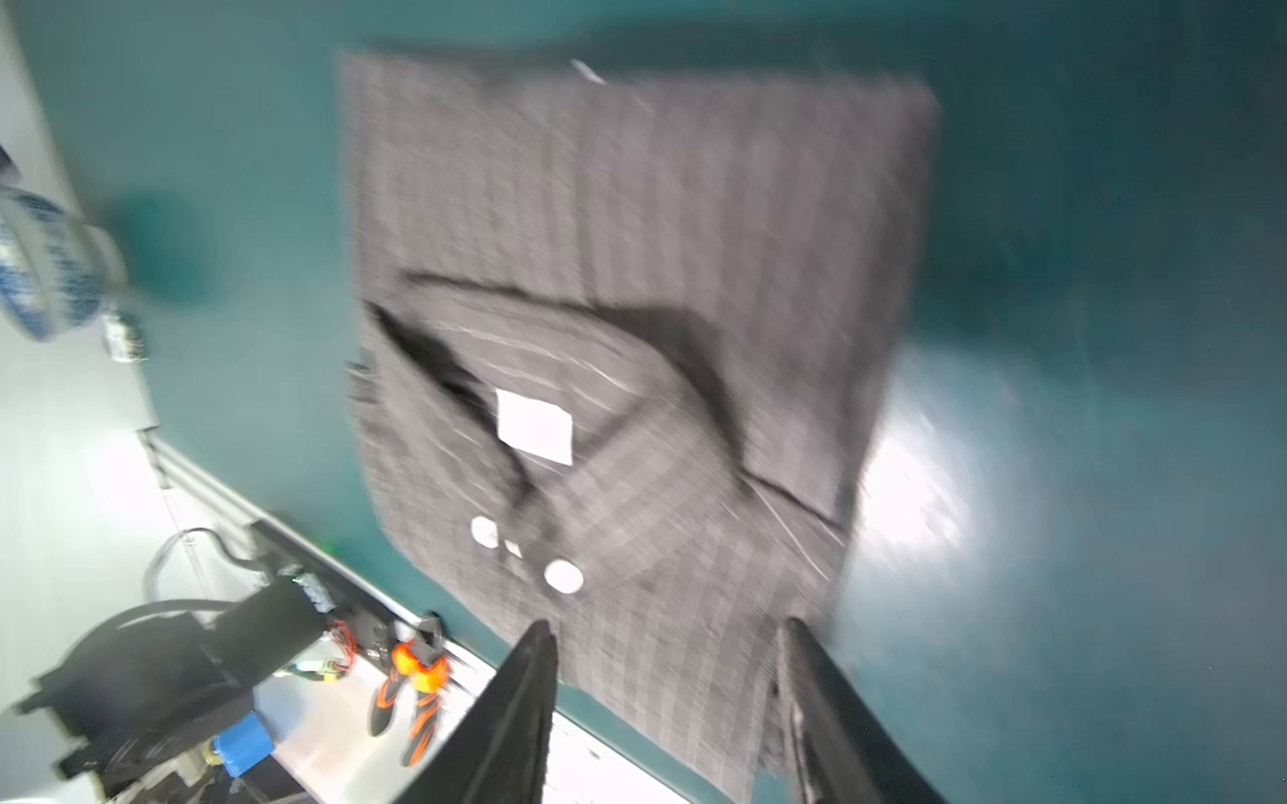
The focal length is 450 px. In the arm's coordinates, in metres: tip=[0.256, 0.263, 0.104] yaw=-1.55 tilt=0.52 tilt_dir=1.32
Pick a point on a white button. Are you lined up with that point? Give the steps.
White button: at (565, 576)
Going straight down, the gripper lands at: (737, 501)
Gap right in the picture ≈ -0.067 m
Gap up in the picture ≈ -0.051 m
Picture right, in the arm's axes = (cos(yaw), sin(yaw)) = (cos(-1.55), sin(-1.55)) = (0.021, -1.000)
Picture up, in the arm's axes = (-sin(yaw), cos(yaw)) = (1.000, 0.021)
Move = gap right · picture right + gap up · picture up = -0.067 · (0.021, -1.000) + (-0.051) · (1.000, 0.021) = (-0.052, 0.066) m
Goal = tip + move = (0.256, 0.263) + (-0.052, 0.066) = (0.204, 0.329) m
Length of the move = √((-0.052)² + 0.066²) = 0.084 m
Lined up (within 0.02 m)? 0.084 ≥ 0.02, so no
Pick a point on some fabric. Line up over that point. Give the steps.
Fabric: at (578, 272)
Going straight down, the gripper lands at: (737, 501)
Gap right in the picture ≈ -0.050 m
Gap up in the picture ≈ 0.065 m
Picture right, in the arm's axes = (cos(yaw), sin(yaw)) = (cos(-1.55), sin(-1.55)) = (0.021, -1.000)
Picture up, in the arm's axes = (-sin(yaw), cos(yaw)) = (1.000, 0.021)
Move = gap right · picture right + gap up · picture up = -0.050 · (0.021, -1.000) + 0.065 · (1.000, 0.021) = (0.064, 0.051) m
Goal = tip + move = (0.256, 0.263) + (0.064, 0.051) = (0.320, 0.314) m
Length of the move = √(0.064² + 0.051²) = 0.082 m
Lined up before moving (within 0.02 m)? 0.082 ≥ 0.02, so no
